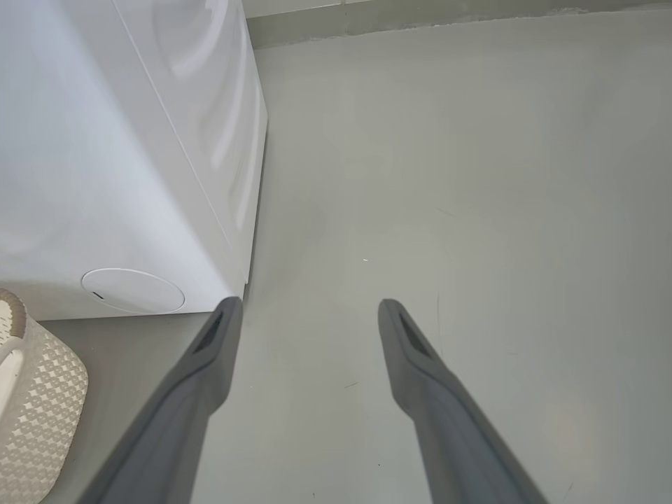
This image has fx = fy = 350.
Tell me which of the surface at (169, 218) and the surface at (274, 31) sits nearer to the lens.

The surface at (169, 218).

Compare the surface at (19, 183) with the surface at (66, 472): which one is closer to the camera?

The surface at (19, 183).

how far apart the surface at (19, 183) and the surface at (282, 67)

Around 0.596 meters.

